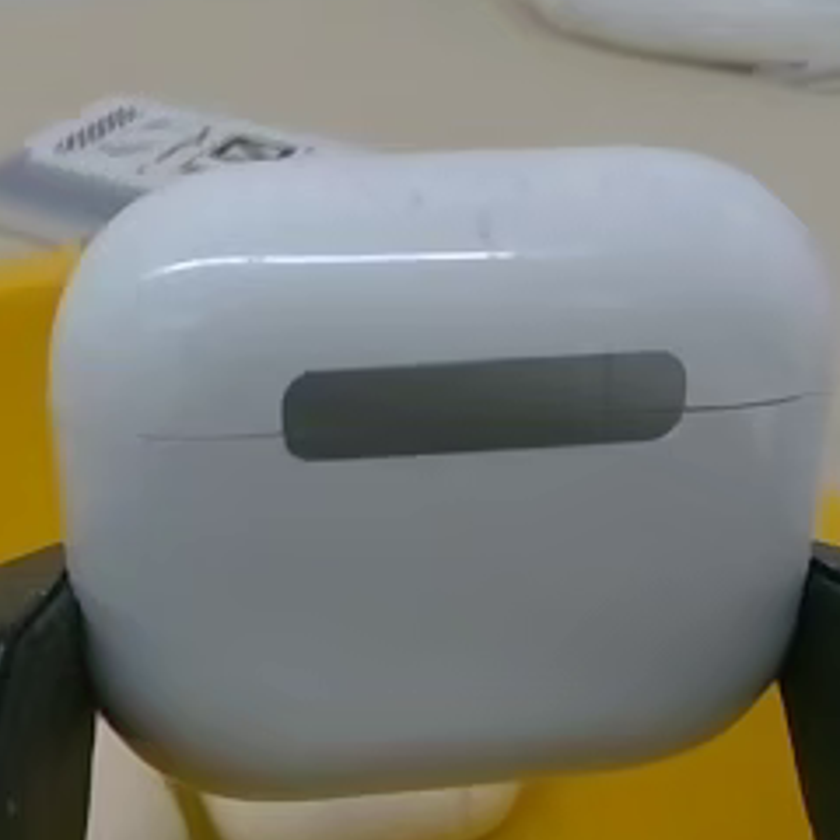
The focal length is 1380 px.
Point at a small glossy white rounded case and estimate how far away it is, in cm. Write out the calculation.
Pixel: (439, 442)
Opposite edges: (64, 487), (819, 454)
Size in the image = sqrt((819 - 64)**2 + (487 - 454)**2) = 756 px
Physical size ~ 4.8 cm
Depth = focal length * physical size / size in the image = 1380 * 4.8 / 756 = 8.8 cm
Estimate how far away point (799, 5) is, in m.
0.425
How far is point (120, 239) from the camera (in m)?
0.085
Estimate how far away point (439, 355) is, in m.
0.083
